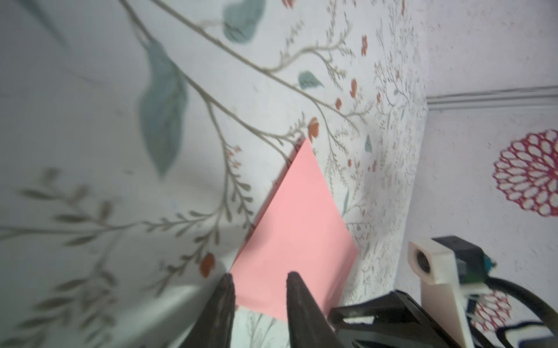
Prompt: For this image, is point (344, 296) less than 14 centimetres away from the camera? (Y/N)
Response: N

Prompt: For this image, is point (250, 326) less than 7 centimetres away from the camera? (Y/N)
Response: N

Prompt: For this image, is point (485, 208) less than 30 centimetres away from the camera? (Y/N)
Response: N

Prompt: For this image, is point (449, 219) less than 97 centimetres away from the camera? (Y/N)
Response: Y

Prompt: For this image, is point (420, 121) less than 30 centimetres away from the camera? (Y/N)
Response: N

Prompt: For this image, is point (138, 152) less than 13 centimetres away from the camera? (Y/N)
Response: Y

